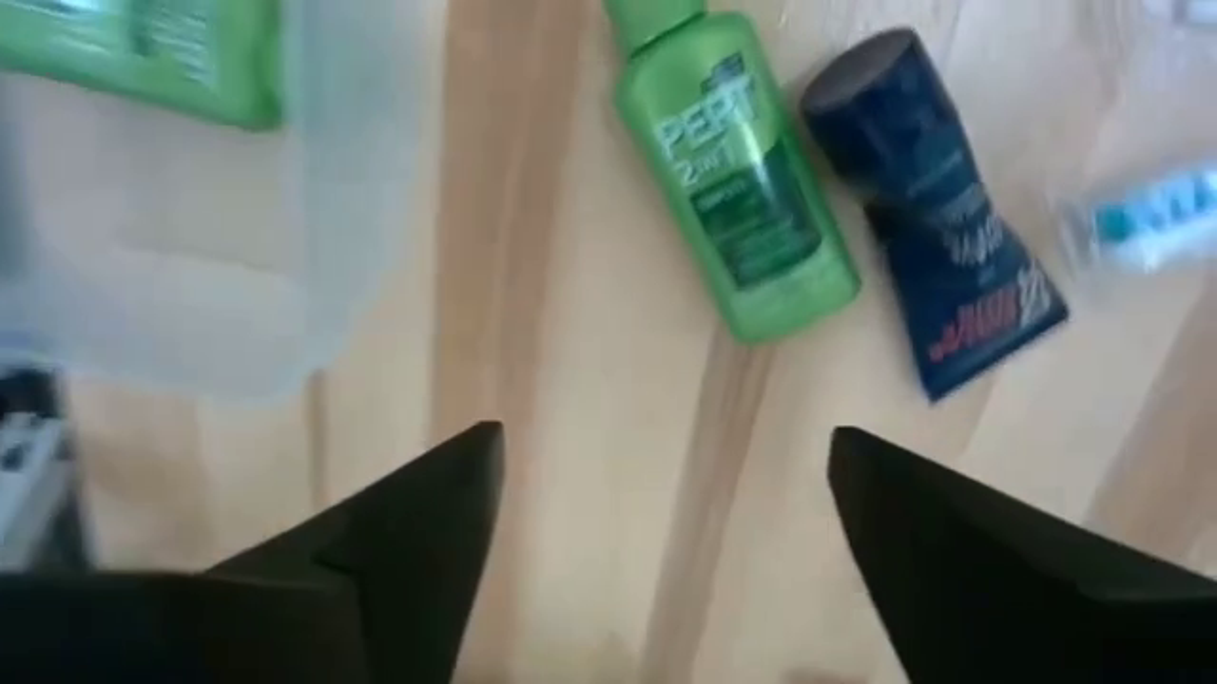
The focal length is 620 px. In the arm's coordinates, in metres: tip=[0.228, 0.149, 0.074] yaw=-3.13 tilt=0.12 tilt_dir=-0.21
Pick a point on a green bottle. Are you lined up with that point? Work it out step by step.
Green bottle: at (698, 94)
Spot straight below the gripper: (676, 313)
Error right in the picture ≈ 0.003 m
Error up in the picture ≈ 0.061 m
Picture right, in the arm's axes = (cos(yaw), sin(yaw)) = (cos(-3.13), sin(-3.13)) = (-1.000, -0.012)
Picture up, in the arm's axes = (-sin(yaw), cos(yaw)) = (0.012, -1.000)
Move = error right × picture right + error up × picture up = 0.003 × (-1.000, -0.012) + 0.061 × (0.012, -1.000) = (-0.002, -0.061) m
New position = tip + move = (0.228, 0.149) + (-0.002, -0.061) = (0.226, 0.088) m
Length of the move = √((-0.002)² + (-0.061)²) = 0.061 m
Lined up (within 0.02 m)? 0.061 ≥ 0.02, so no
